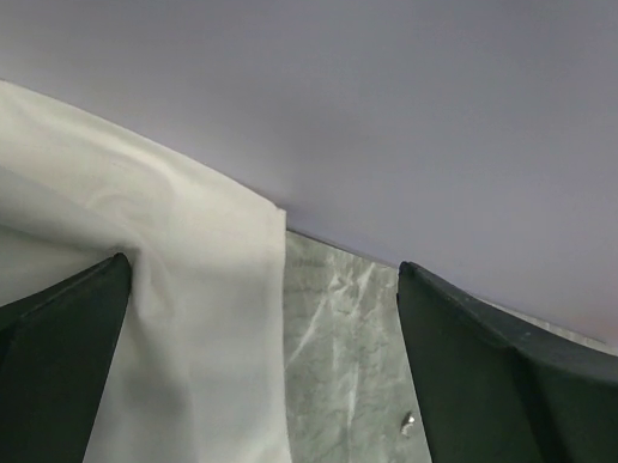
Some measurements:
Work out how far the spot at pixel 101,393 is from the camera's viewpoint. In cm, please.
12.7 centimeters.

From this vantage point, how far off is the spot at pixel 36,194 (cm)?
13.6 centimeters.

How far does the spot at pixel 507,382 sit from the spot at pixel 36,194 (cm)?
13.3 centimeters.

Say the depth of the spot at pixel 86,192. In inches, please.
5.8 inches.

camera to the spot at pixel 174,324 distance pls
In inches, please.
6.7 inches.

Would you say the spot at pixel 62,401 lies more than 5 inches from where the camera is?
No.

